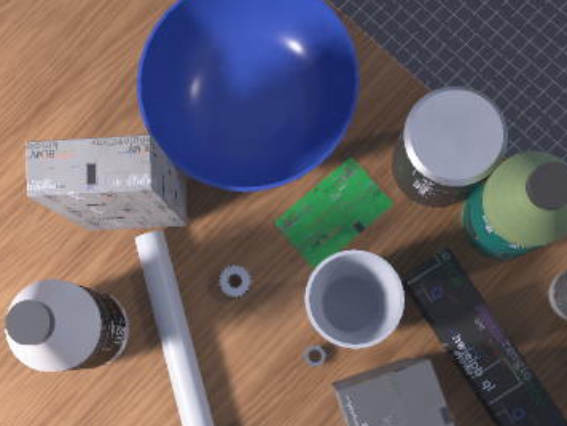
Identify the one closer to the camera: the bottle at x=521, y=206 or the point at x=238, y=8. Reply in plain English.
Comparing how far the bottle at x=521, y=206 and the point at x=238, y=8 are from the camera, the nearer is the bottle at x=521, y=206.

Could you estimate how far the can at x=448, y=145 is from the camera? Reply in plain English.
The can at x=448, y=145 has a depth from the camera of 67.7 centimeters.

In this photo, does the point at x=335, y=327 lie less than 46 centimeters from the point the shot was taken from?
no

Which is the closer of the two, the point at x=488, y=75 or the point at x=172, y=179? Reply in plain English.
From the camera's viewpoint, the closer of the point at x=488, y=75 and the point at x=172, y=179 is the point at x=172, y=179.

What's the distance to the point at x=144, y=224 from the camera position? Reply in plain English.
Seen from the camera, the point at x=144, y=224 lies at a depth of 76.1 centimeters.

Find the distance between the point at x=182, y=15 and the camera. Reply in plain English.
Relative to the camera, the point at x=182, y=15 sits at a depth of 76.5 centimeters.

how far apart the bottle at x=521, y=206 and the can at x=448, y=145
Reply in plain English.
The distance of the bottle at x=521, y=206 from the can at x=448, y=145 is about 7.2 centimeters.

